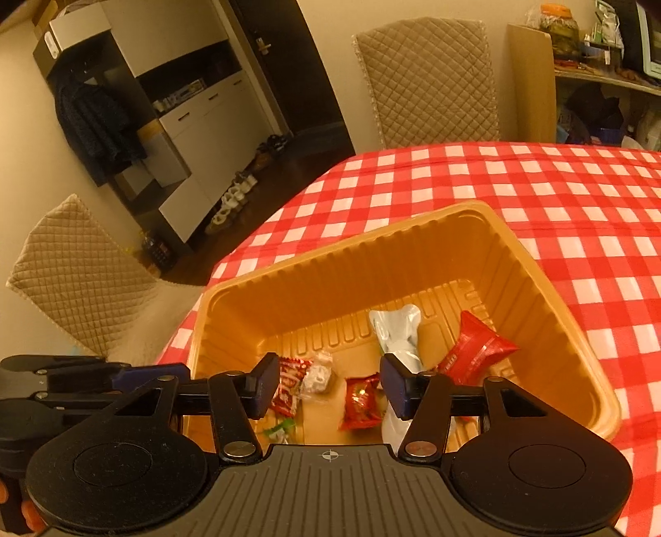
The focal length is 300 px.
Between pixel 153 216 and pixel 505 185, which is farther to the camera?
pixel 153 216

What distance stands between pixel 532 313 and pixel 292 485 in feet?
0.641

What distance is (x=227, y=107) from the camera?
2.193 meters

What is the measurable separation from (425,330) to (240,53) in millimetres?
3082

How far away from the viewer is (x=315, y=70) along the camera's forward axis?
232.2 centimetres

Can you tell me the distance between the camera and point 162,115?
167.4 centimetres

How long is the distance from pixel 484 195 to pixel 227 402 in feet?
1.219

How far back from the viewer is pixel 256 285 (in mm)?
276

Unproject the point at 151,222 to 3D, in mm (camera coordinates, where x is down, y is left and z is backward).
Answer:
(-442, 1217, -1847)

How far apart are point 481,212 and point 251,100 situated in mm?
2910

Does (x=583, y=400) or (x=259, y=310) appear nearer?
(x=583, y=400)

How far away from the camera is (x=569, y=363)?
13.9cm

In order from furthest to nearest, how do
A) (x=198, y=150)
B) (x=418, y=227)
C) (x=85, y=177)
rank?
(x=198, y=150) → (x=85, y=177) → (x=418, y=227)

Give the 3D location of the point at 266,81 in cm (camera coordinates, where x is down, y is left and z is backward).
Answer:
(-199.9, 61.4, -249.8)

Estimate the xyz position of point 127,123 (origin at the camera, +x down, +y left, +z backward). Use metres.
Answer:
(-1.079, 1.336, -1.524)

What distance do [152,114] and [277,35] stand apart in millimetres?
1458

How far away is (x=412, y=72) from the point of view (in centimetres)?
78.8

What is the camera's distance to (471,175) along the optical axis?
14.65 inches

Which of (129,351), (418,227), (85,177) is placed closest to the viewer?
(418,227)

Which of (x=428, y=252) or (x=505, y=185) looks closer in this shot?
(x=428, y=252)

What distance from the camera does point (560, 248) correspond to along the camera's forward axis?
0.251 meters

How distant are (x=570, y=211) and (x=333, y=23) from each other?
3.625 ft

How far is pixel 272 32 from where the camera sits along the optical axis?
2.110 m
